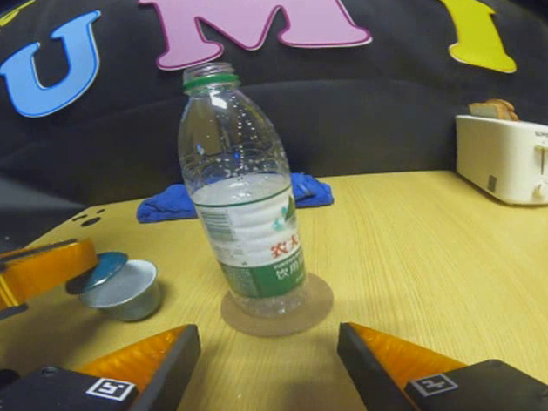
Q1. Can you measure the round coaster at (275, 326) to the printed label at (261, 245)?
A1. around 8.9 centimetres

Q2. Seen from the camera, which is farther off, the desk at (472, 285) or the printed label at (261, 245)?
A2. the desk

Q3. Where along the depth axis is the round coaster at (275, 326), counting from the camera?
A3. around 21.9 centimetres

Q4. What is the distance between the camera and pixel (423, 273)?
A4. around 26.2 centimetres

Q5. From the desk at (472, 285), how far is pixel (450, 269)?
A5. around 3.5 centimetres

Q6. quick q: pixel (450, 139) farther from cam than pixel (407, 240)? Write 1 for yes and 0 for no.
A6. 1

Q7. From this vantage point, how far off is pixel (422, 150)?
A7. around 59.9 centimetres

